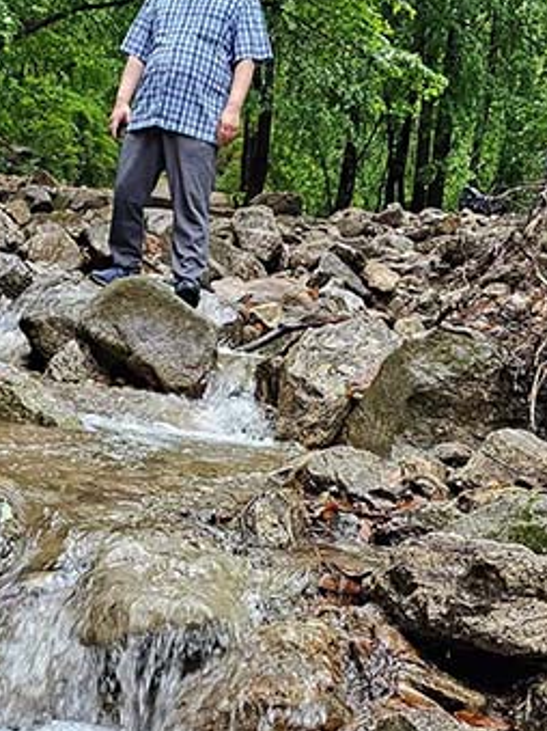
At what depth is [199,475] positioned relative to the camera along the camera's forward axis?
4.96m

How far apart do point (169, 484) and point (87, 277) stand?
405 cm

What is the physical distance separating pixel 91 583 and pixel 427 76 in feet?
37.0

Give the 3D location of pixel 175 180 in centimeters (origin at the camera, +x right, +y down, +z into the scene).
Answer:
(-65, -119, 696)

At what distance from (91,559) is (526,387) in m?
2.86

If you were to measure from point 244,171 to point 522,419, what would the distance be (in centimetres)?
1472

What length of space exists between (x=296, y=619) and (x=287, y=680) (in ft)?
1.12

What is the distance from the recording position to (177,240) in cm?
711

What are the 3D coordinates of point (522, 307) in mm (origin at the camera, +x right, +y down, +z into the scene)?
(1536, -343, 6821)

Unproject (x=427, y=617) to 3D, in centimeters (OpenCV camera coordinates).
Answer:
(47, 77, 321)

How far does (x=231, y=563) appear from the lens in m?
3.73

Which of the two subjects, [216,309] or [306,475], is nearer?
[306,475]

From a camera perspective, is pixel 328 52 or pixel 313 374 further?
pixel 328 52

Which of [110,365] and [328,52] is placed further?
[328,52]

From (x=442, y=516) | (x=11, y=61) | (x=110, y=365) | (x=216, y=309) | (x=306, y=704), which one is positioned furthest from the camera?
(x=11, y=61)

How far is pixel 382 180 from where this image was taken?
88.9ft

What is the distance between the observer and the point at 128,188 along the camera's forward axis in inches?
282

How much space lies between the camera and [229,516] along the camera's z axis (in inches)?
168

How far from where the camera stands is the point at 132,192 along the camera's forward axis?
23.6 feet

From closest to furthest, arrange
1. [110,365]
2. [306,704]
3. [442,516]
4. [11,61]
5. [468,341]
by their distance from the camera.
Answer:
[306,704] → [442,516] → [468,341] → [110,365] → [11,61]

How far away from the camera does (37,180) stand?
538 inches

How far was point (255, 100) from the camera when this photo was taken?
17.1m

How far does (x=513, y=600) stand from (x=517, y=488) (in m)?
1.31
